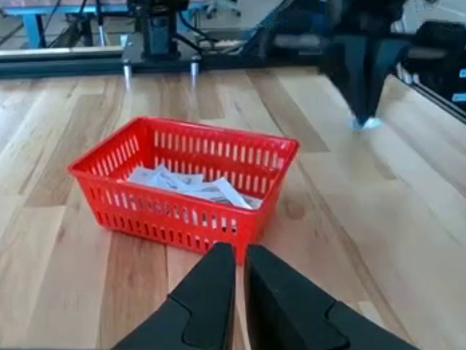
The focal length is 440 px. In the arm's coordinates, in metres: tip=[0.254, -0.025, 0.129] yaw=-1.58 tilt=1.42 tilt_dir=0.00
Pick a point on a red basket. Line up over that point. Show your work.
Red basket: pixel (173, 219)
Where the gripper would land: below the picture
Error right in the picture ≈ -0.036 m
Error up in the picture ≈ 0.173 m
Picture right, in the arm's axes = (cos(yaw), sin(yaw)) = (cos(-1.58), sin(-1.58)) = (-0.009, -1.000)
Picture up, in the arm's axes = (-sin(yaw), cos(yaw)) = (1.000, -0.009)
Move = error right × picture right + error up × picture up = -0.036 × (-0.009, -1.000) + 0.173 × (1.000, -0.009) = (0.173, 0.034) m
New position = tip + move = (0.254, -0.025) + (0.173, 0.034) = (0.427, 0.009) m
Length of the move = √(0.173² + 0.034²) = 0.176 m
Lined up to begin with (within 0.02 m)? 0.176 ≥ 0.02, so no
